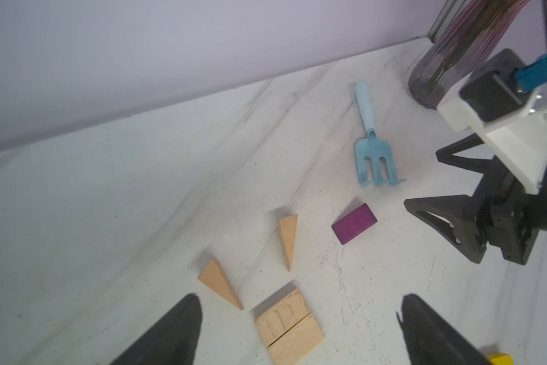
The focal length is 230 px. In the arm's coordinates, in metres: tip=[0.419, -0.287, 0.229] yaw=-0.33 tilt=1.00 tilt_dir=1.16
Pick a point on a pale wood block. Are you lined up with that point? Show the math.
Pale wood block: at (290, 310)
Where the gripper would land if lowered straight down: (282, 315)
Offset right in the picture ~ 0.009 m
Offset up in the picture ~ 0.005 m
Picture right, in the arm's axes = (cos(yaw), sin(yaw)) = (cos(-0.33), sin(-0.33)) = (0.946, -0.324)
Picture up, in the arm's axes = (-sin(yaw), cos(yaw)) = (0.324, 0.946)
Move = offset right * picture right + offset up * picture up = 0.009 * (0.946, -0.324) + 0.005 * (0.324, 0.946) = (0.010, 0.002) m
New position = tip + move = (0.419, -0.287) + (0.010, 0.002) = (0.429, -0.285) m
Distance to move = sqrt(0.010**2 + 0.002**2) = 0.010 m
Lined up (within 0.02 m)? 0.010 < 0.02, so yes
